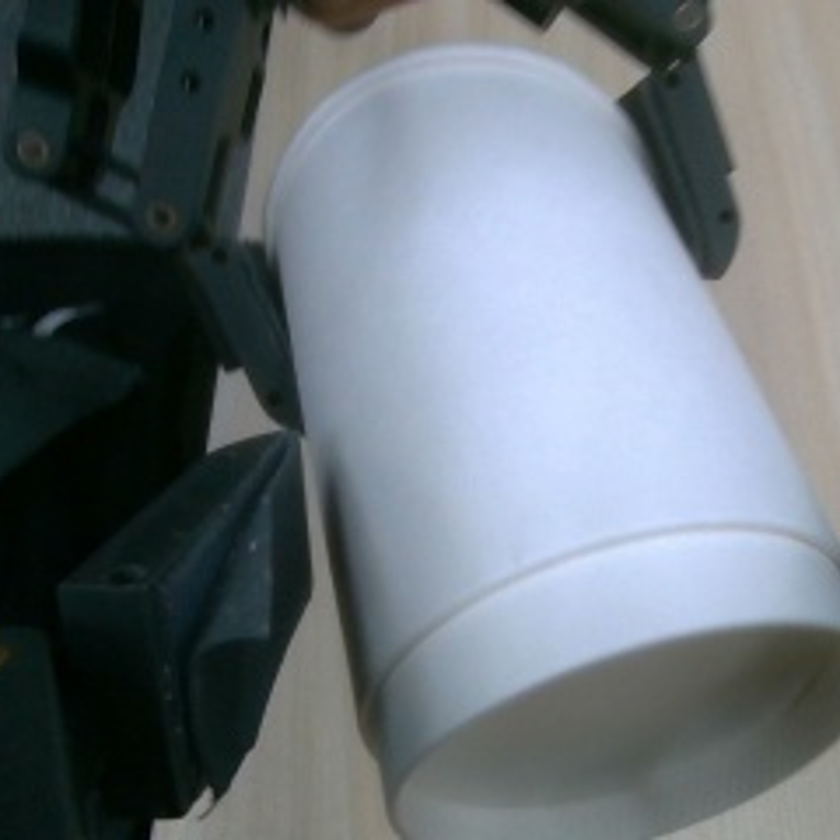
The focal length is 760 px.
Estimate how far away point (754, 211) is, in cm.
26.6
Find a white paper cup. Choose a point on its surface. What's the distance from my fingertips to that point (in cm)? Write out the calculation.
Where the fingertips would meet: at (579, 478), depth ≈ 11.2 cm
White paper cup: at (617, 659), depth ≈ 7.8 cm
Ahead = object depth − fingertip depth = 7.8 − 11.2 = -3.4 cm
Right of the fingertips ≈ 0.1 cm
Down from the fingertips ≈ 1.6 cm
Total distance = √(ahead² + right² + down²) = √((-3.4)² + 0.1² + 1.6²) = 3.8 cm
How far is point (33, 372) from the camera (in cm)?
32.0
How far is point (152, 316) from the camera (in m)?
0.374
